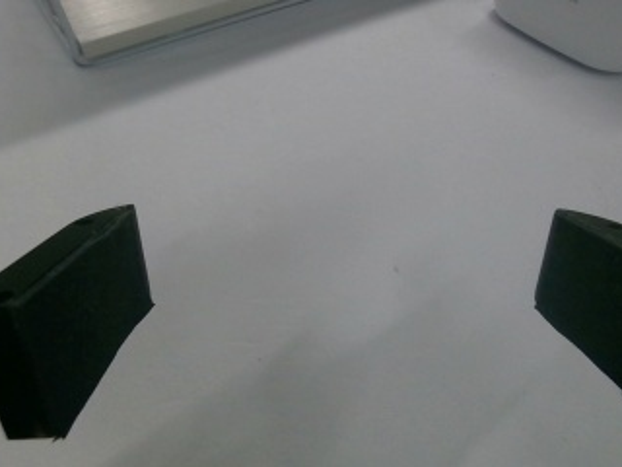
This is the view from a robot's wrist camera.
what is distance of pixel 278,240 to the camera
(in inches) 6.6
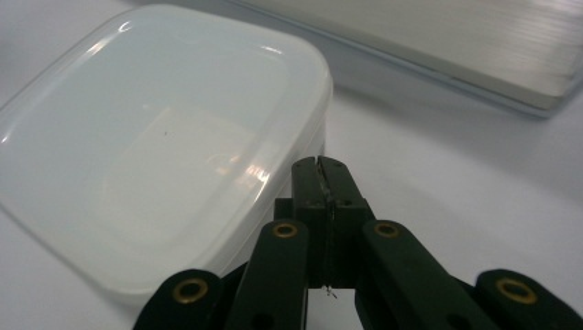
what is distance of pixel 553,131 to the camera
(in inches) 6.1
